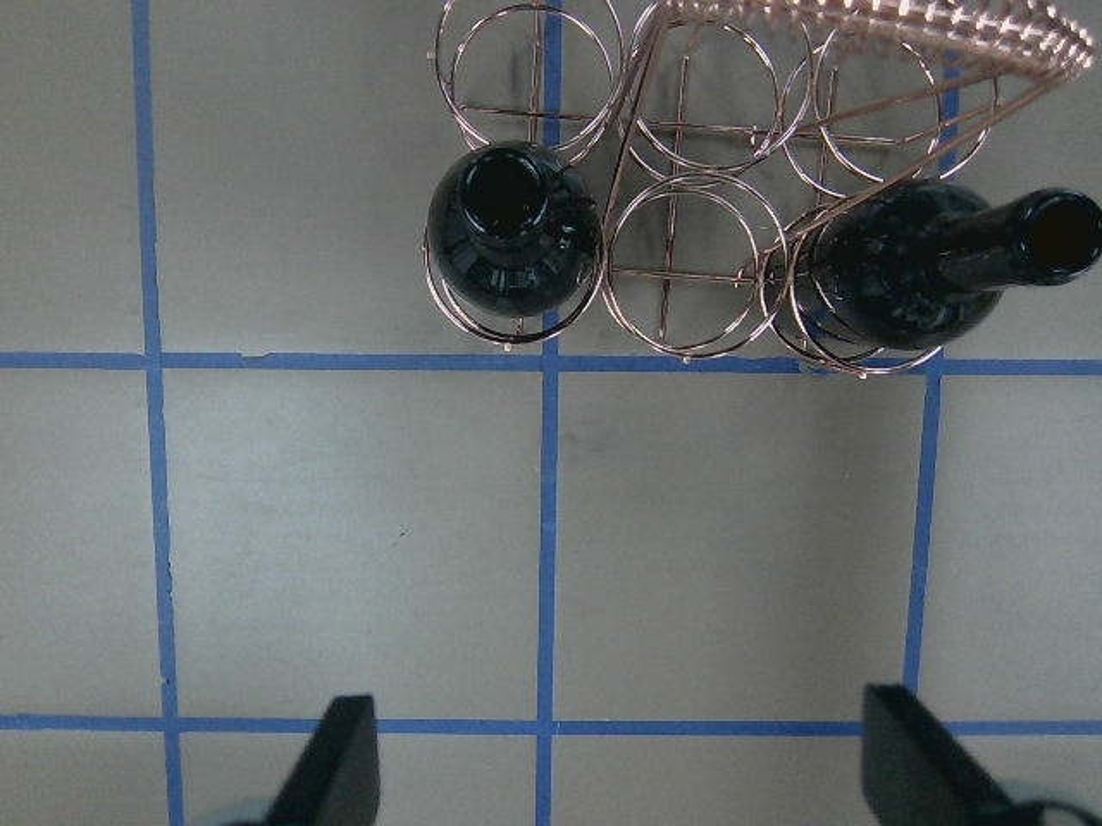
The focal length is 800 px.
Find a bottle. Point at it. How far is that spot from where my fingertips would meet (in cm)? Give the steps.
Where the fingertips would meet: pixel (615, 706), depth ≈ 16.0 cm
Bottle: pixel (513, 224), depth ≈ 23.3 cm
Forward = object depth − fingertip depth = 23.3 − 16.0 = 7.3 cm
Right of the fingertips ≈ -2.5 cm
Down from the fingertips ≈ -11.4 cm
Straight-line distance = √(forward² + right² + down²) = √(7.3² + (-2.5)² + (-11.4)²) = 13.8 cm
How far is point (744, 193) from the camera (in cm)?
48.3
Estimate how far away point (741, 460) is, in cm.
50.2
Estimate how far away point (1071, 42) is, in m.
0.17
